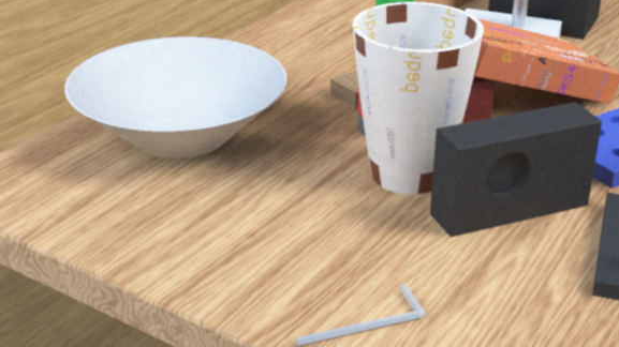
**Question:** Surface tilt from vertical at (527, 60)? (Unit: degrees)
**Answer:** 0 degrees

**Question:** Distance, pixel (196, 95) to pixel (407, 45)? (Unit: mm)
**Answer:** 192 mm

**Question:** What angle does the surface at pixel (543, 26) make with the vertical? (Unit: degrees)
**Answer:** 90 degrees

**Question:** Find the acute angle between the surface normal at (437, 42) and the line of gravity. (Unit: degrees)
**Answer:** 83 degrees

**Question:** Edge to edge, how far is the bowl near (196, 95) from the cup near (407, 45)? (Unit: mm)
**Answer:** 65 mm

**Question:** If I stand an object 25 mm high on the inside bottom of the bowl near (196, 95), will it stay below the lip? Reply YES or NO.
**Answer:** YES

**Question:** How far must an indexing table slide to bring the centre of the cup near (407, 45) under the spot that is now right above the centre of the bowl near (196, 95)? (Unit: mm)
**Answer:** 185 mm

